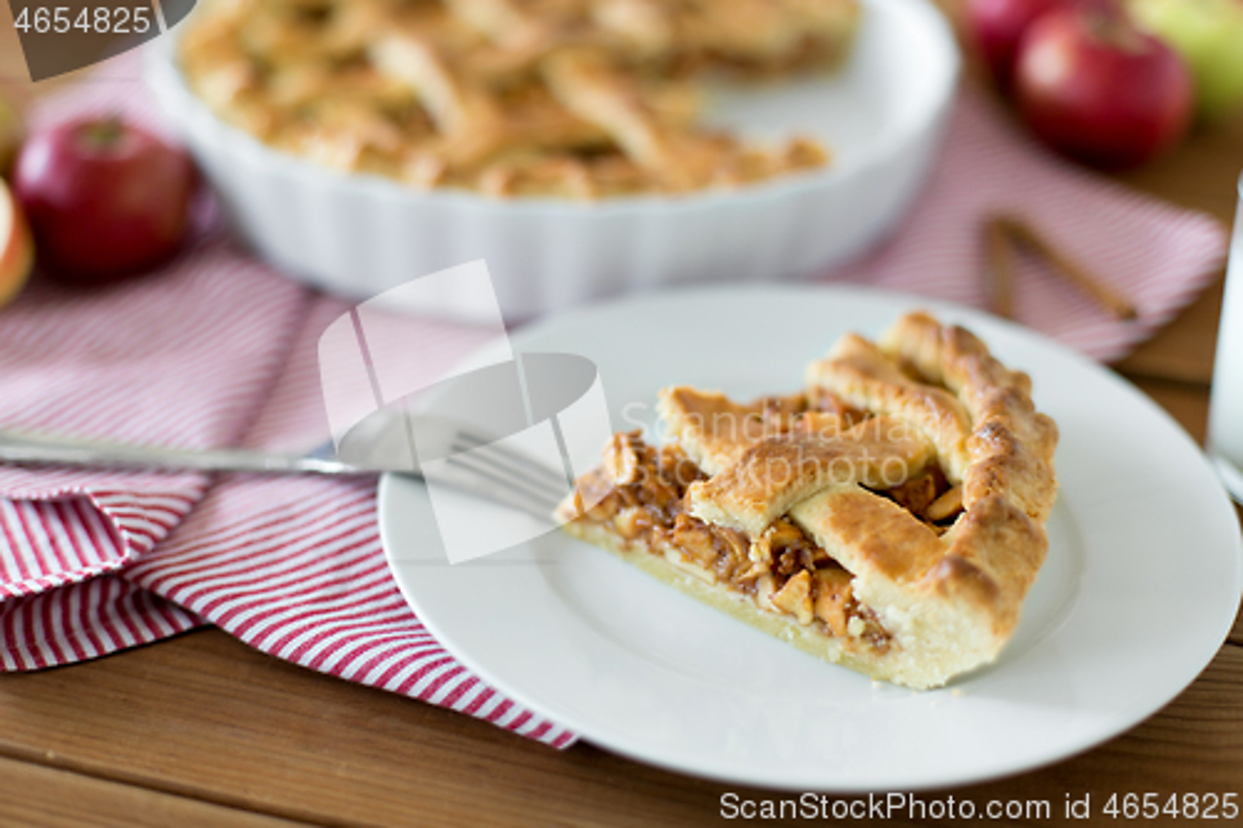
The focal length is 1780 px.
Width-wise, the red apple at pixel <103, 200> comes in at 73 mm.
